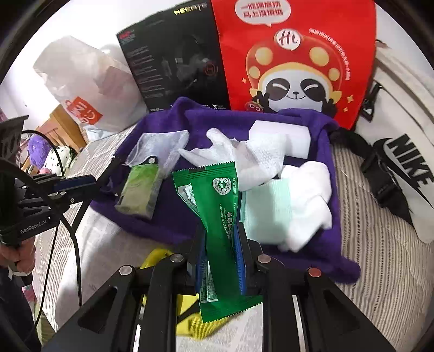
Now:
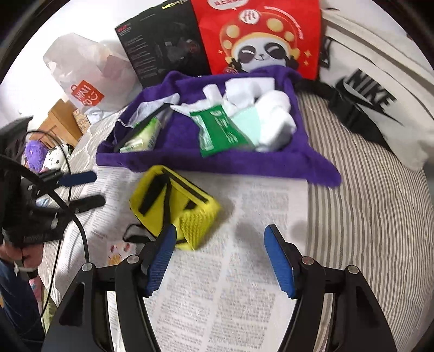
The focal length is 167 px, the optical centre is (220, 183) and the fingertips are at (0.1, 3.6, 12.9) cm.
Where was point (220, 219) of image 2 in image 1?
[229, 318]
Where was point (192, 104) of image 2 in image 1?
[204, 150]
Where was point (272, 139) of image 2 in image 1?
[304, 243]
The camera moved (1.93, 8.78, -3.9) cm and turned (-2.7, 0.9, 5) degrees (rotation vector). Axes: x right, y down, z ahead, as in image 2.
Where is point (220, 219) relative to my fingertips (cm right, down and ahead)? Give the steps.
In image 1: (229, 318)
Lens distortion: too large to triangulate
Depth ~ 17.6 cm
Right of the camera = (x - centre x) * depth / focal length = (220 - 220) * 17.6 / 167 = 0.0 cm
Down from the camera = (y - centre y) * depth / focal length = (219 - 183) * 17.6 / 167 = 3.8 cm
Offset = (right, down, depth) - fingertips = (0.0, 3.8, 17.6) - (0.1, 3.6, 12.9) = (-0.1, 0.2, 4.7) cm
Between the fingers? no
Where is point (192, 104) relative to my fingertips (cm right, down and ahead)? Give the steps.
In image 1: (204, 150)
Lens distortion: too large to triangulate
Depth ~ 28.2 cm
Right of the camera ~ -5.2 cm
Down from the camera ~ -14.6 cm
Offset = (right, down, depth) - fingertips = (-5.2, -14.6, 28.2) - (0.1, 3.6, 12.9) = (-5.3, -18.2, 15.3) cm
Between the fingers? no
